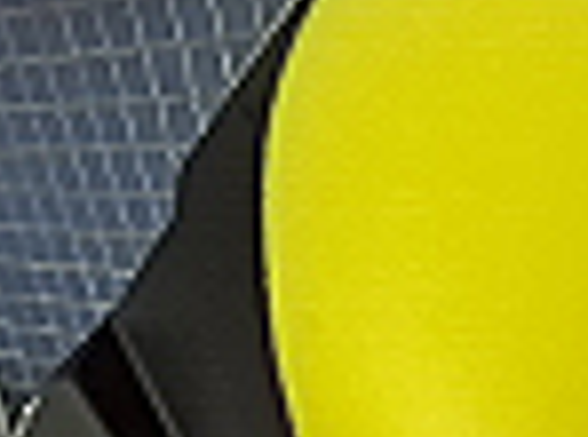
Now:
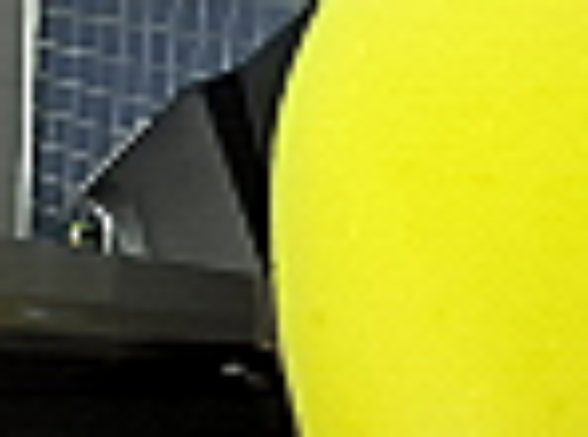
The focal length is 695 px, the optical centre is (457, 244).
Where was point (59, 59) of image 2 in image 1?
out of view
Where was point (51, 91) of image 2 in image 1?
out of view
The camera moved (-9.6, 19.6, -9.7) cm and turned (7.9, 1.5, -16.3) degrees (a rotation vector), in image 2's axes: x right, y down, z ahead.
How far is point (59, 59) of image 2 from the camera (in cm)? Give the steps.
Same point in image 1: out of view, so can't triangulate
Depth ≈ 101.1 cm
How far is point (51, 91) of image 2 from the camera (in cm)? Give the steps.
Same point in image 1: out of view, so can't triangulate
Depth ≈ 102.7 cm
